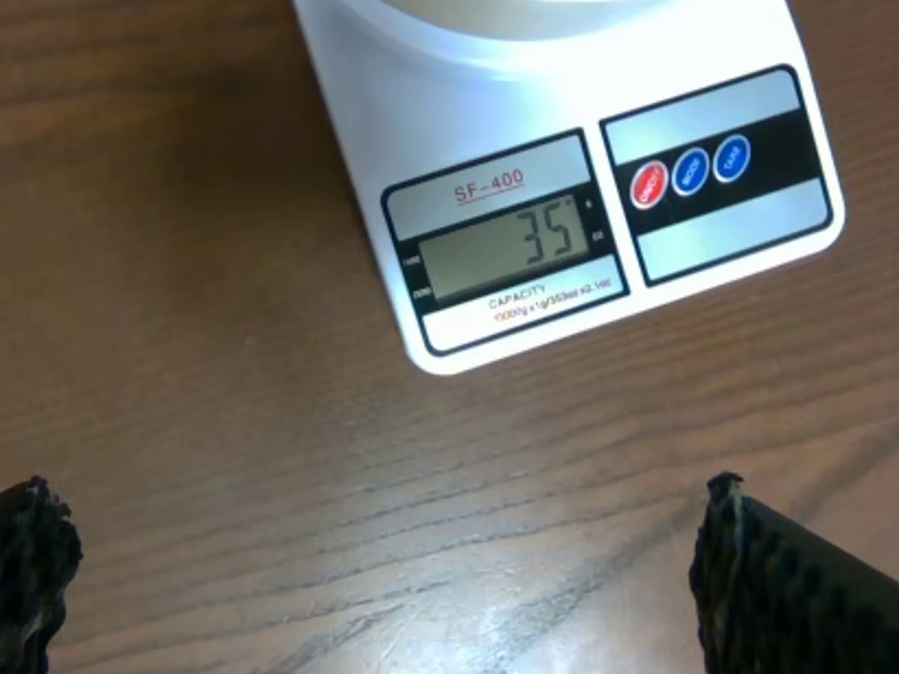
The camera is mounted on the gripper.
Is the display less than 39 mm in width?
Yes
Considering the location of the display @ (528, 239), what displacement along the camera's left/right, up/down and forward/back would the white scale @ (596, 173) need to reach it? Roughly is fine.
22 mm left; 21 mm down; 1 mm back
